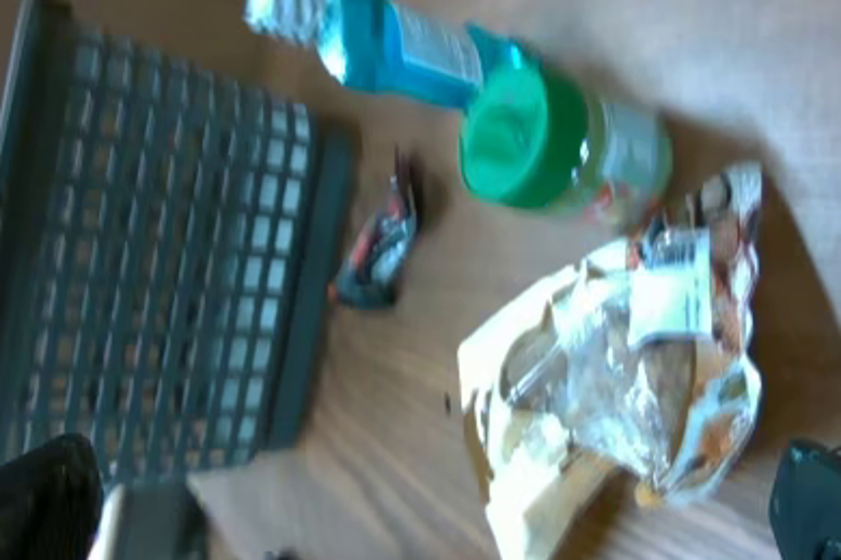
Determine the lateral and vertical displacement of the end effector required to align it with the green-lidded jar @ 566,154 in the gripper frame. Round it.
right by 5 centimetres and down by 3 centimetres
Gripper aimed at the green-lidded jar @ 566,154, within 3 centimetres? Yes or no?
no
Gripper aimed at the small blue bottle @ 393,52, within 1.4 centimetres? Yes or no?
no
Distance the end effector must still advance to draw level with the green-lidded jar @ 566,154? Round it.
21 centimetres
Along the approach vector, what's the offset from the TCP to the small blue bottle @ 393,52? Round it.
31 centimetres
